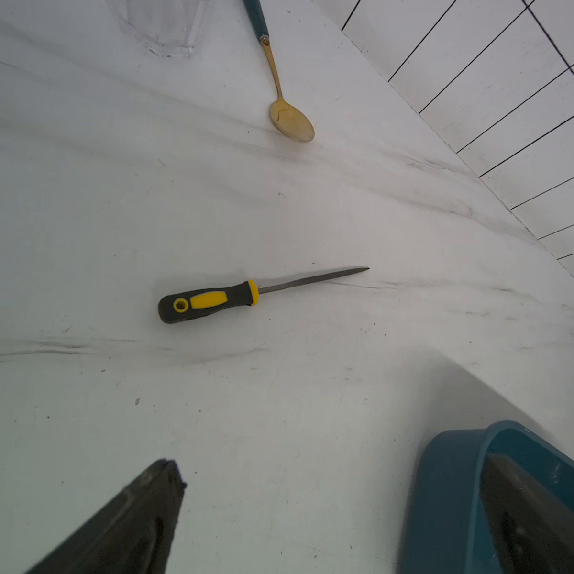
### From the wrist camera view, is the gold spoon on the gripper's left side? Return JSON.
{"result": true}

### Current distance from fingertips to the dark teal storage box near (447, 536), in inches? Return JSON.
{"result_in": 6.9}

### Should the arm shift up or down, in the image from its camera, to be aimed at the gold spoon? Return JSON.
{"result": "up"}

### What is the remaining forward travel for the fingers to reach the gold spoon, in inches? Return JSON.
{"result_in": 9.9}

